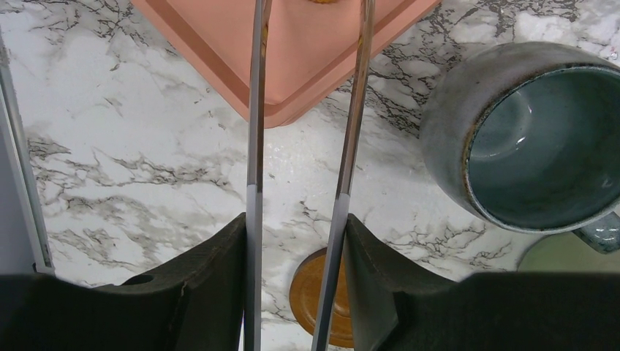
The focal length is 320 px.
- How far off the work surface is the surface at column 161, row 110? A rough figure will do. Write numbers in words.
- zero centimetres
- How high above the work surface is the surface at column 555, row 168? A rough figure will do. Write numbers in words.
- four centimetres
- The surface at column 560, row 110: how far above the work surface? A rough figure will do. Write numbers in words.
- three centimetres
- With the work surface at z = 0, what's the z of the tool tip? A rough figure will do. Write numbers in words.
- ten centimetres
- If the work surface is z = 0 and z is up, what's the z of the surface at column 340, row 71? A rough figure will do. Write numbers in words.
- four centimetres
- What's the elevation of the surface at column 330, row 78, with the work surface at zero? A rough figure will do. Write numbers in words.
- four centimetres
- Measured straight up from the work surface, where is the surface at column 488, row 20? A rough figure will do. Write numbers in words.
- zero centimetres
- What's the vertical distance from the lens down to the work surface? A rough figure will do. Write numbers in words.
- twenty-three centimetres
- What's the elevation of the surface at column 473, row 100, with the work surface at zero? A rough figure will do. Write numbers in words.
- eight centimetres
